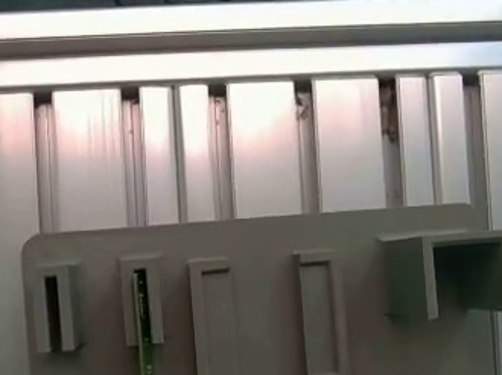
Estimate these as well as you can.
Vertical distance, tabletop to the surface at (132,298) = 23 millimetres
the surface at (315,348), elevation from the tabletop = 16 millimetres
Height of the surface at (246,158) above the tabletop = 0 millimetres
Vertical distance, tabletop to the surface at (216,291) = 16 millimetres
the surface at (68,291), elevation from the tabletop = 26 millimetres
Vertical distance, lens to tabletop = 273 millimetres
